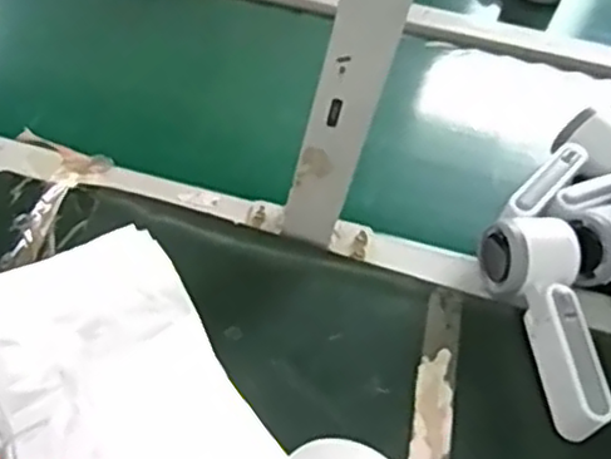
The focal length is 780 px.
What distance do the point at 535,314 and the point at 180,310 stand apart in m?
0.265

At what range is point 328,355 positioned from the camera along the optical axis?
1.863 ft

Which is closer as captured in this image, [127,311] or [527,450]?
[127,311]

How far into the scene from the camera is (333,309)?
59.2cm

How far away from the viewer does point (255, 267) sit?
59.6 cm

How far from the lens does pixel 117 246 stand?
51.5cm

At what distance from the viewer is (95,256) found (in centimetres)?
50.6

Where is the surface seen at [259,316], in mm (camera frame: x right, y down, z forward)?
(-35, 65, 573)

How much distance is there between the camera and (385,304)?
60.6cm

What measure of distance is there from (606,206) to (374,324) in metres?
0.216

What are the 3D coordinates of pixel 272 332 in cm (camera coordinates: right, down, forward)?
(-2.5, 7.6, 56.7)

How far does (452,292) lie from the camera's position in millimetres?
627

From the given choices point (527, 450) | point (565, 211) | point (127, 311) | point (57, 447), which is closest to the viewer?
point (57, 447)

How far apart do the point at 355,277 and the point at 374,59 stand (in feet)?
0.605

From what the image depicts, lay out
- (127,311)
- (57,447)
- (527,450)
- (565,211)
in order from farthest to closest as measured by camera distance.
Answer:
(565,211)
(527,450)
(127,311)
(57,447)

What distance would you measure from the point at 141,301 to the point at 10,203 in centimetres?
18.2

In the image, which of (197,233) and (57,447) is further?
(197,233)

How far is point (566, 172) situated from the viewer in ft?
2.269

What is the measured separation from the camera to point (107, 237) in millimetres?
519

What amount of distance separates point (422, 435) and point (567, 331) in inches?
4.98

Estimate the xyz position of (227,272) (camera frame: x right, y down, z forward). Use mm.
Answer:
(-60, 33, 585)

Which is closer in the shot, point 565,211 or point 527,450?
point 527,450

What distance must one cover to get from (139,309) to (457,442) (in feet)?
0.767
